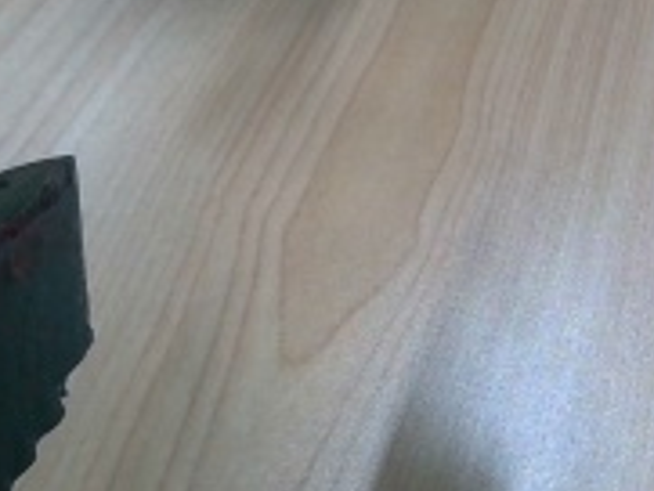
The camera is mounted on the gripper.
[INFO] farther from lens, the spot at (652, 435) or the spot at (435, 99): the spot at (435, 99)
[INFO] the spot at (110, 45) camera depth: 15.4 centimetres
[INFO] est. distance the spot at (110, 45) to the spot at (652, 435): 12.4 centimetres
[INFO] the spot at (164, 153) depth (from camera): 14.5 centimetres
